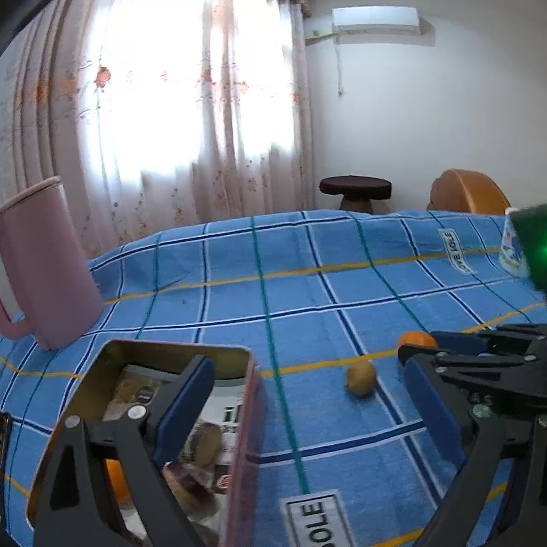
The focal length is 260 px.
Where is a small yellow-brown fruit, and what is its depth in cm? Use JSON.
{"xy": [361, 375], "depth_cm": 18.5}
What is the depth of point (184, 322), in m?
0.27
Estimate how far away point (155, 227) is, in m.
1.02
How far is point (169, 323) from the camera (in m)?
0.27
